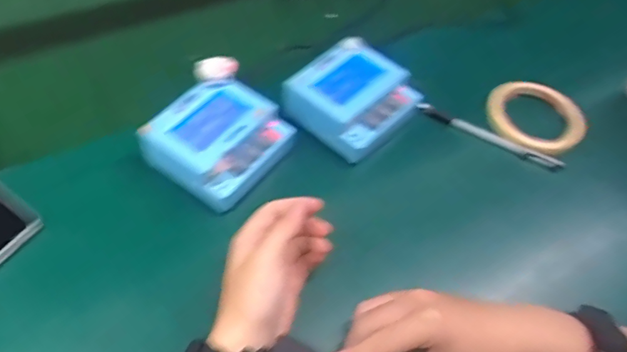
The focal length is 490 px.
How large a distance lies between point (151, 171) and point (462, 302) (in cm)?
29.0

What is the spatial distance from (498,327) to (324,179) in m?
0.294

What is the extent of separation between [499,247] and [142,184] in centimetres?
38.5

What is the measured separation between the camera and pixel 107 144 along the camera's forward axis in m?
0.439

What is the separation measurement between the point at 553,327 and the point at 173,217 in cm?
32.8

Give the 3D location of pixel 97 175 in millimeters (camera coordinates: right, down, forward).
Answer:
(-203, -1, 445)

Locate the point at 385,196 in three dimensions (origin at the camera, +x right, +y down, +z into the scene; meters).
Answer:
(0.084, 0.024, 0.576)

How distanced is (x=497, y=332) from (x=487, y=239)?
0.746 feet

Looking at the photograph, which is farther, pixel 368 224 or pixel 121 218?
pixel 368 224

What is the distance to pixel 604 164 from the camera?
1.639ft

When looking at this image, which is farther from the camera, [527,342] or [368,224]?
[368,224]

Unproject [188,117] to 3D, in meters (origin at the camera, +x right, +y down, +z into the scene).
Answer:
(-0.113, -0.053, 0.432)

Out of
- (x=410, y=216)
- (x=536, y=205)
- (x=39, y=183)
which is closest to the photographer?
(x=39, y=183)

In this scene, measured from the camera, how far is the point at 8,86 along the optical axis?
53.2cm

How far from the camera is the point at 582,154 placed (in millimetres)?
505

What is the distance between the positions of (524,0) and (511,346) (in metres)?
0.581

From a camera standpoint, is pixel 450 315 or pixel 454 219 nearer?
pixel 450 315

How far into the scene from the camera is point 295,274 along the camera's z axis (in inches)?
15.08

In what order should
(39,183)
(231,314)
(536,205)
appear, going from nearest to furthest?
(231,314), (39,183), (536,205)

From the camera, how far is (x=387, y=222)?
58.7cm

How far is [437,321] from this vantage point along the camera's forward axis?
0.323 meters

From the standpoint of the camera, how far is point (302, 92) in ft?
1.532

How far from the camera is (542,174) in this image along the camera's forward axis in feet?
1.645
